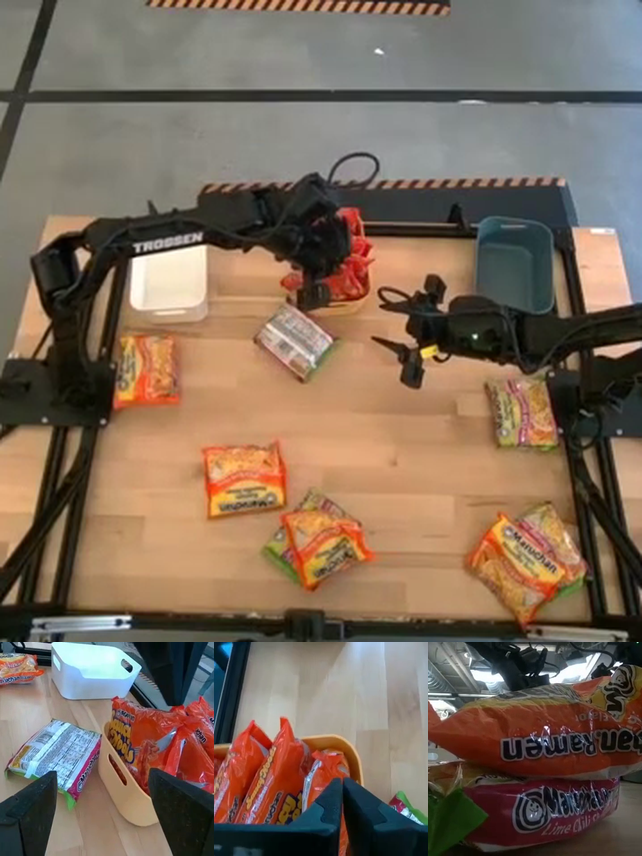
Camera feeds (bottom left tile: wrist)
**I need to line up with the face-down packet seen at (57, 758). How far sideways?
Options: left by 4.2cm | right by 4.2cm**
left by 4.2cm

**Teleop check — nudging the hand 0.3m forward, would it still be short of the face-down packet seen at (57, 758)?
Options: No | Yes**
No

